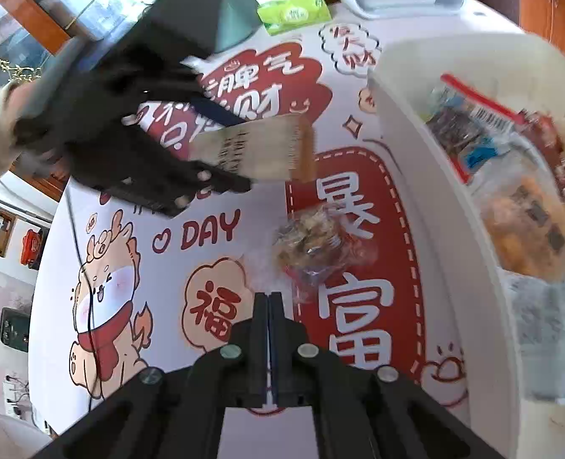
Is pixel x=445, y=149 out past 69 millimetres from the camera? Yes.
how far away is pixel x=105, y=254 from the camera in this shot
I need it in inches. ~11.9 inches.
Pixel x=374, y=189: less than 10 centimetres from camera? No.
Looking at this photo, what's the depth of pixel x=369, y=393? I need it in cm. ~6.6 centimetres.
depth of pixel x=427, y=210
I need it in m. ~0.155 metres.
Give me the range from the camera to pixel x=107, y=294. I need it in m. ~0.268 metres.
